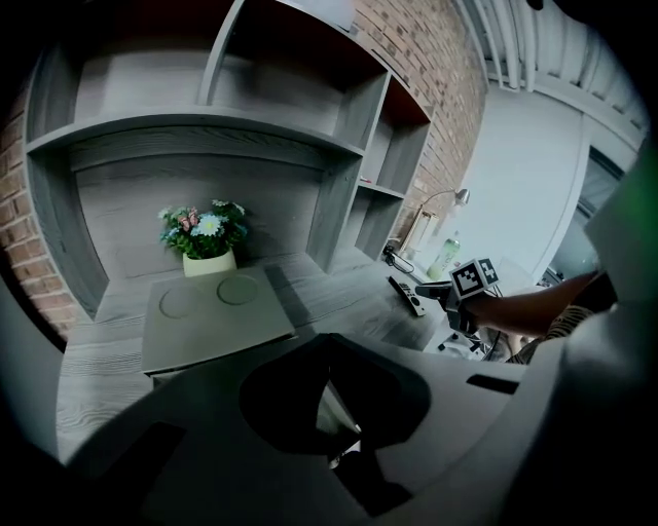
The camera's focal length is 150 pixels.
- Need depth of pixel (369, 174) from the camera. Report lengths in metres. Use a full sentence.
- From the viewpoint of this photo, pixel (369, 174) is 0.515 m away.
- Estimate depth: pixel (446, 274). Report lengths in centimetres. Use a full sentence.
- Relative to the camera, pixel (446, 274) sits at a depth of 69.0 cm.
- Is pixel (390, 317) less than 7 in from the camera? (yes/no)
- No
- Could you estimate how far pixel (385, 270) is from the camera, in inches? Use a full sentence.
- Seen from the camera, pixel (385, 270) lies at a depth of 22.9 in.
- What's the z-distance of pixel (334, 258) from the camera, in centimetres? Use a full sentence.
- Measured from the camera, pixel (334, 258) is 44.3 cm away.
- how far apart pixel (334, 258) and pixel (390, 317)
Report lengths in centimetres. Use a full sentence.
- The real-world distance between pixel (334, 258) and pixel (390, 317) is approximately 22.3 cm.
